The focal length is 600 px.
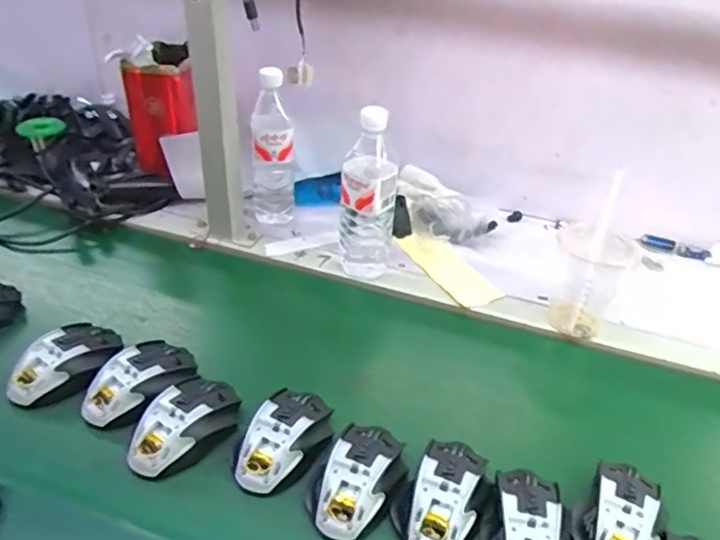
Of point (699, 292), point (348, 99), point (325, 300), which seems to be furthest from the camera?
point (348, 99)

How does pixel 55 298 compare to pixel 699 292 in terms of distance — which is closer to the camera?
pixel 55 298

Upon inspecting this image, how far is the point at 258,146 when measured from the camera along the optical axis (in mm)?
852

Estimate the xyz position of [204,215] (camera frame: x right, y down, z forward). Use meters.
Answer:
(-0.243, -0.085, 0.949)

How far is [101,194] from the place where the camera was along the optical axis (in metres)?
0.922

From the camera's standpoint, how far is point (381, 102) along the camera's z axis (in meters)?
1.001

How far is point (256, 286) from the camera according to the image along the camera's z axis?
2.624 feet

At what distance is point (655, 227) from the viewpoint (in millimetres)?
944

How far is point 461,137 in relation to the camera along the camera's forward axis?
38.87 inches

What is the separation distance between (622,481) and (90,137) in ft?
3.198

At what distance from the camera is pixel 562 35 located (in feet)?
2.794

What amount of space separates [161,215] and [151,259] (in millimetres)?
98

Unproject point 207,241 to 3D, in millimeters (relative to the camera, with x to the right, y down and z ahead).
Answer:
(-222, -42, 884)

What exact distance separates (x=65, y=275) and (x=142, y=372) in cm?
28.3

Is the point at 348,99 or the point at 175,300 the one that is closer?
the point at 175,300

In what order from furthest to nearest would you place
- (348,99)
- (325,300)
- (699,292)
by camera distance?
(348,99)
(699,292)
(325,300)

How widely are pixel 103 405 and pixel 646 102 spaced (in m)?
0.805

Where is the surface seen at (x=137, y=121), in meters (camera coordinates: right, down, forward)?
(-0.345, -0.231, 0.948)

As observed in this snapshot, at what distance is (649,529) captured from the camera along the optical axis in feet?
1.676

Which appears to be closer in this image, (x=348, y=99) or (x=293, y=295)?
(x=293, y=295)

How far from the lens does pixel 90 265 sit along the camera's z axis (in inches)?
33.60

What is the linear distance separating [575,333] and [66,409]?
587 mm

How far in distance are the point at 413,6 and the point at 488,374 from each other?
559mm
